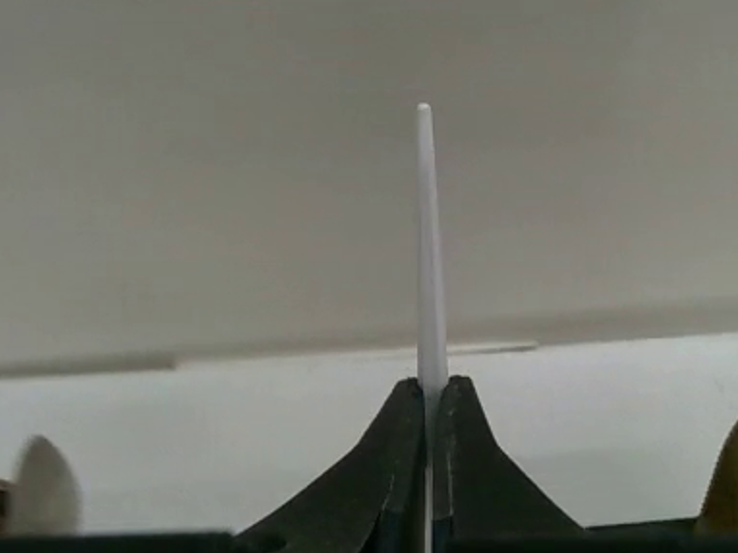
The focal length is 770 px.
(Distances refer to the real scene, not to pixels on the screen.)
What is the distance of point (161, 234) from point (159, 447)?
134mm

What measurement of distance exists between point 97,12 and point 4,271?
180mm

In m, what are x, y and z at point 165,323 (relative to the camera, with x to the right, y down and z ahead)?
(-0.117, 0.028, 0.462)

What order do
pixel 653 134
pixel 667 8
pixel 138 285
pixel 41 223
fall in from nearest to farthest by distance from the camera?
pixel 667 8 → pixel 653 134 → pixel 41 223 → pixel 138 285

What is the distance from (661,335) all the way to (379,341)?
0.180 m

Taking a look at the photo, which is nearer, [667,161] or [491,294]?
[667,161]

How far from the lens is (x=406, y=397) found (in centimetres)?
12.9

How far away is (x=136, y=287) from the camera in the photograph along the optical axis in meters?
0.434

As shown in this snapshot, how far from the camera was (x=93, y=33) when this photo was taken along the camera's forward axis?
0.306 metres

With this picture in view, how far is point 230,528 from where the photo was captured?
422mm

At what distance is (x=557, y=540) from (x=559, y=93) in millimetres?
314

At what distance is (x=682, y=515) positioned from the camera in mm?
389

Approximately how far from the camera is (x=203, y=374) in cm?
48.5

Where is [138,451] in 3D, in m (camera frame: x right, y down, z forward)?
(-0.132, 0.102, 0.459)

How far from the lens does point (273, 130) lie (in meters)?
0.343

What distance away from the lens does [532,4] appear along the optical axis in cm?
29.0

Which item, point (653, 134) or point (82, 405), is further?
point (82, 405)

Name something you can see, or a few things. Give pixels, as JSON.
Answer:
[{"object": "white chopstick", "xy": [427, 242]}]
